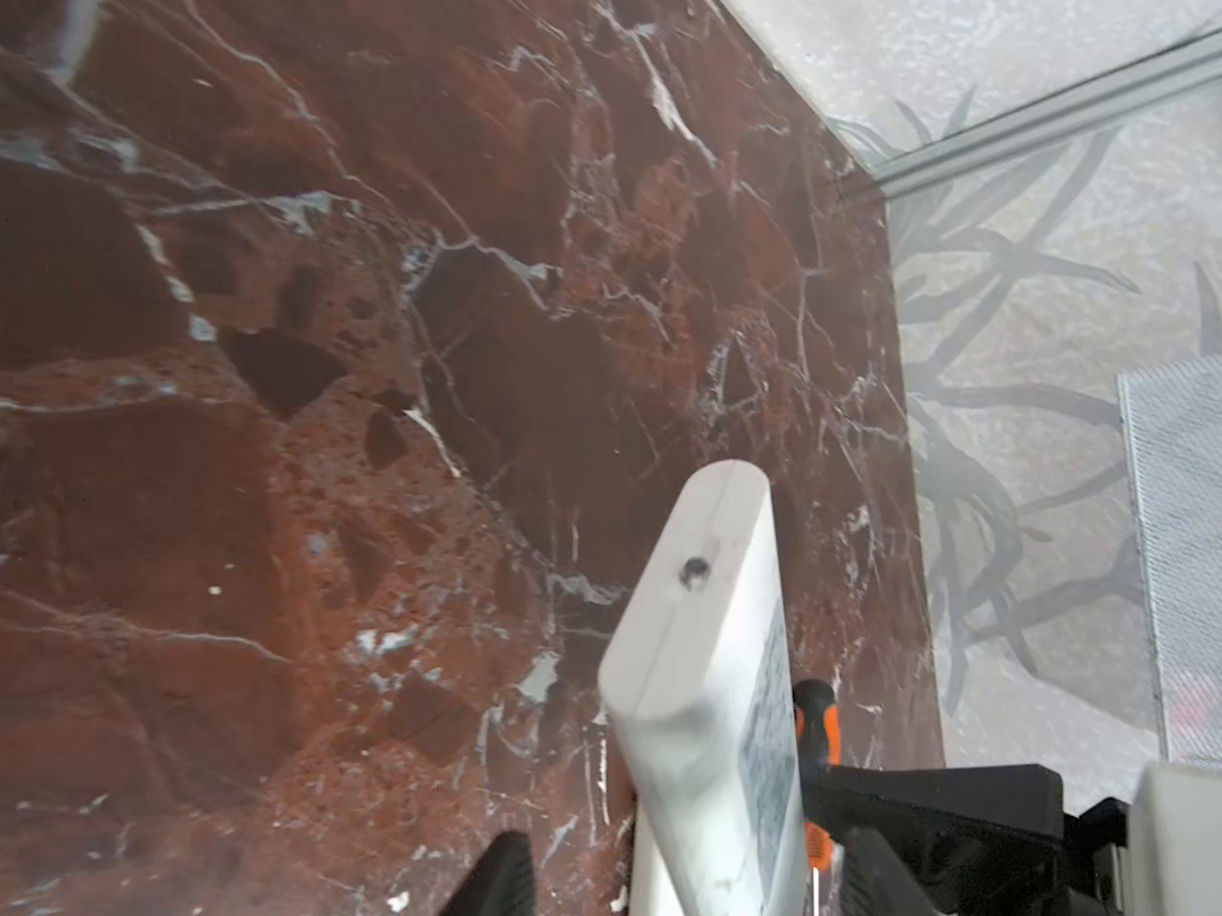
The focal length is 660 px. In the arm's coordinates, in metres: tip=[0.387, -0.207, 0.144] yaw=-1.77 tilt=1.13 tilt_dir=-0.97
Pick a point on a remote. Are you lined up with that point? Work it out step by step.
Remote: at (708, 720)
Going straight down, the gripper lands at: (241, 785)
Error right in the image ≈ -0.002 m
Error up in the image ≈ 0.020 m
Image right, in the arm's axes = (cos(yaw), sin(yaw)) = (cos(-1.77), sin(-1.77)) = (-0.198, -0.980)
Image up, in the arm's axes = (-sin(yaw), cos(yaw)) = (0.980, -0.198)
Move = error right * image right + error up * image up = -0.002 * (-0.198, -0.980) + 0.020 * (0.980, -0.198) = (0.020, -0.002) m
Target = tip + move = (0.387, -0.207) + (0.020, -0.002) = (0.407, -0.209) m
Length of the move = sqrt(0.020^2 + (-0.002)^2) = 0.02010 m
Lined up (within 0.02 m)? 0.02010 >= 0.02, so no
